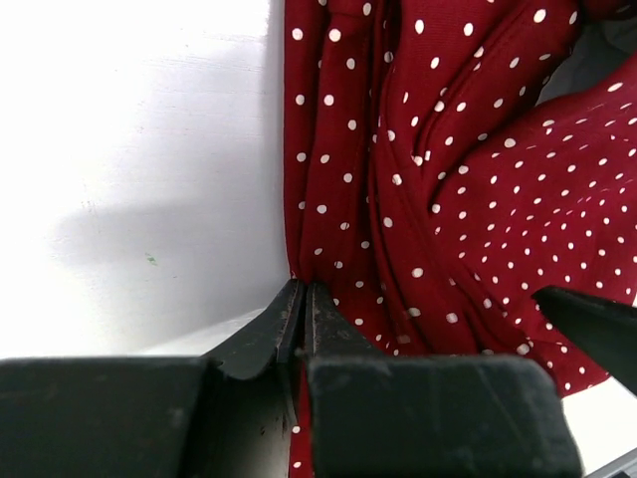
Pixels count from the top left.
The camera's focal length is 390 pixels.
The dark red polka-dot skirt lies roughly 0.06 metres from the fingertips.
